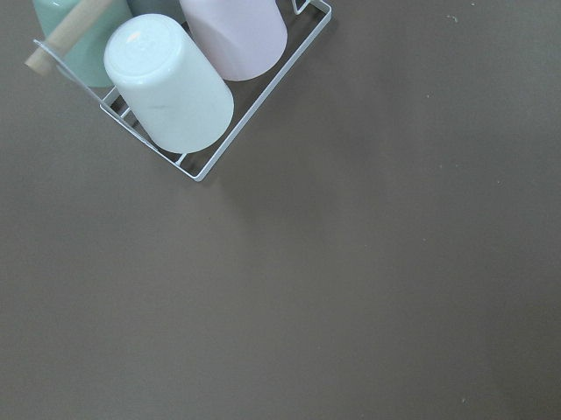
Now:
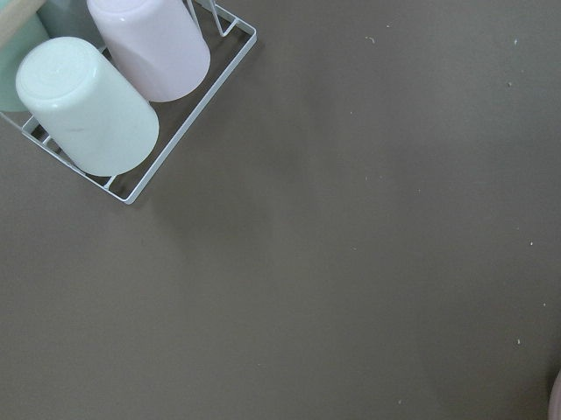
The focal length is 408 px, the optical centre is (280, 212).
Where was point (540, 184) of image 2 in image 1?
out of view
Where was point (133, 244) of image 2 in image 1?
[201, 221]
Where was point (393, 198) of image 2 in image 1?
[467, 189]
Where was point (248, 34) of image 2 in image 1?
[322, 12]
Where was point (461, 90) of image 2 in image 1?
[552, 75]
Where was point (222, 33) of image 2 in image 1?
[296, 11]
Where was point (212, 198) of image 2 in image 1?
[279, 179]
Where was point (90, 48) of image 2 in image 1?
[176, 27]
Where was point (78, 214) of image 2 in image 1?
[150, 189]
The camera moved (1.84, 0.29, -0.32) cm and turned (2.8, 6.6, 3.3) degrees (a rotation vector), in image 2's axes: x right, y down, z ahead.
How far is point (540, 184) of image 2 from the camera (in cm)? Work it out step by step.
Match in image 1: out of view, so can't triangulate
Depth by eye ≈ 42.6 cm
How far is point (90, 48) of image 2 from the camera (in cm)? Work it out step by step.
Match in image 1: (176, 27)
Lens distortion: small
Corrected for the turn = (176, 27) rotated by (-2.8, -6.6, -3.3) degrees = (117, 52)
Parallax in x = 117 - 90 = 27 px
Pixels from centre = 117 - 280 = -163 px
Depth = (focal length × move right - pixels from centre × move ahead) / parallax = (408 × 1.84 - (-163) × (-0.32)) / 27 = (750.72 - 52.16) / 27 = 698.56 / 27 = 25.9 cm
